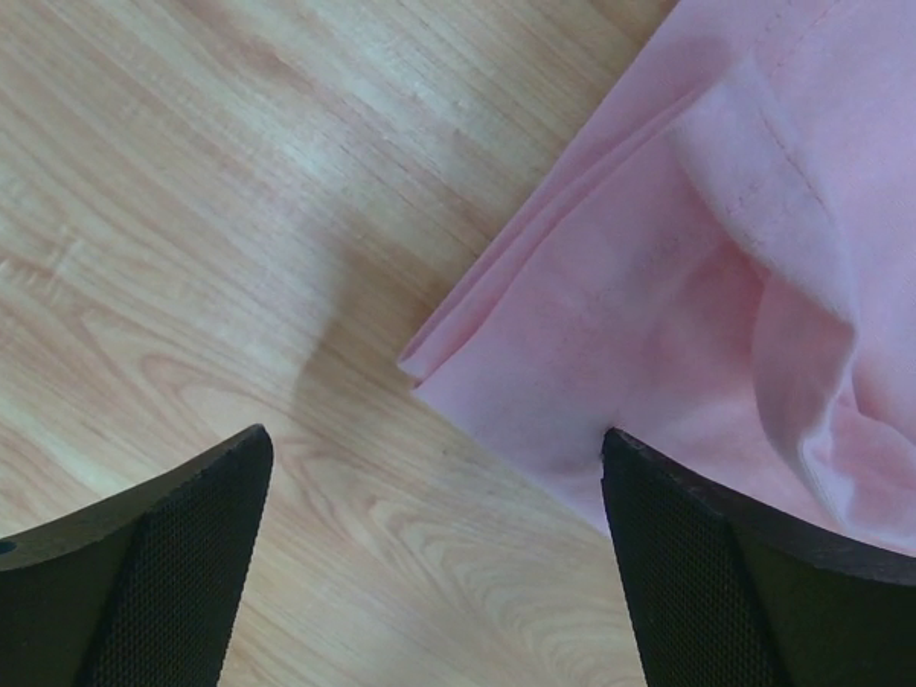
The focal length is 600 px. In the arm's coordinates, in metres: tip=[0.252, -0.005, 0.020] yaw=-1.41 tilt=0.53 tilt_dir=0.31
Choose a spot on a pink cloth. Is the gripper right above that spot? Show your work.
Pink cloth: at (700, 288)
Going straight down, the gripper lands at: (438, 432)
Gap right in the picture ≈ 0.061 m
Gap up in the picture ≈ 0.042 m
Picture right, in the arm's axes = (cos(yaw), sin(yaw)) = (cos(-1.41), sin(-1.41)) = (0.160, -0.987)
Picture up, in the arm's axes = (-sin(yaw), cos(yaw)) = (0.987, 0.160)
Move = gap right · picture right + gap up · picture up = 0.061 · (0.160, -0.987) + 0.042 · (0.987, 0.160) = (0.051, -0.053) m
Target = tip + move = (0.252, -0.005) + (0.051, -0.053) = (0.303, -0.058) m
Distance to move = √(0.051² + (-0.053)²) = 0.074 m
Lined up (within 0.02 m)? 0.074 ≥ 0.02, so no
